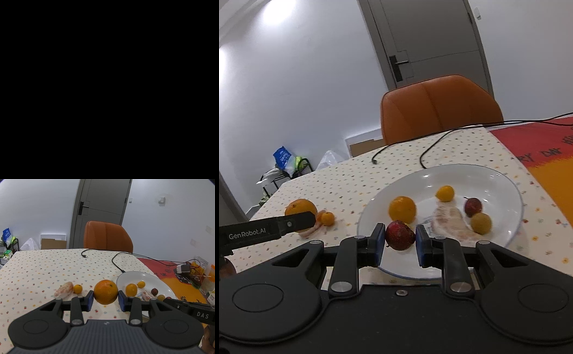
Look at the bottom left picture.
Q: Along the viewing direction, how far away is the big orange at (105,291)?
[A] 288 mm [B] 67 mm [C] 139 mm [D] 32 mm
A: C
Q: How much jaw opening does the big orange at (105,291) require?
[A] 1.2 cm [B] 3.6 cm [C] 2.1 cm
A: B
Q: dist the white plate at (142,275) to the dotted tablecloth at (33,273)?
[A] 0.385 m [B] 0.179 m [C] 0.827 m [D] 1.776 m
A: A
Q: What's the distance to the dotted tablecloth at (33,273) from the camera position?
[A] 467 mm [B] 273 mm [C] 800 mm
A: B
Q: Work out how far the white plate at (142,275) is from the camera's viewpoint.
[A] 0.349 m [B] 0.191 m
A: A
